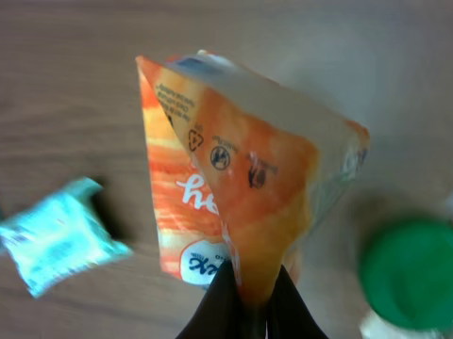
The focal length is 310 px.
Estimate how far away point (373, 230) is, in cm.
25.1
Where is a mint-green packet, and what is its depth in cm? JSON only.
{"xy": [58, 241], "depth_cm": 26.9}
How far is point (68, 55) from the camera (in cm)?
26.9
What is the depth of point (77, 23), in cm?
26.3
